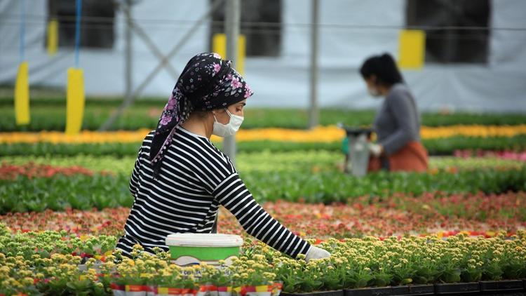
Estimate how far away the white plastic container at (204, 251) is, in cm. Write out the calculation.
Endpoints: (165, 242), (243, 242)
Physical span ≈ 36.0 cm
Span in pixels = 243 - 165 = 78 px
Focal length ≈ 1890 px
Distance from the camera = focal length × physical span / span in pixels = 1890 × 36.0 / 78 = 872.3 cm
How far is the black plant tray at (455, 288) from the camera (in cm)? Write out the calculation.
Endpoints: (435, 289), (479, 287)
Physical span ≈ 23.6 cm
Span in pixels = √((479 - 435)² + (289 - 287)²) = 44 px
Distance from the camera = focal length × physical span / span in pixels = 1890 × 23.6 / 44 = 1013.7 cm
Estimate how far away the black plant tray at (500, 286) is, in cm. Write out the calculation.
Endpoints: (479, 286), (525, 284)
Physical span ≈ 25.2 cm
Span in pixels = √((525 - 479)² + (286 - 284)²) = 46 px
Distance from the camera = focal length × physical span / span in pixels = 1890 × 25.2 / 46 = 1035.4 cm
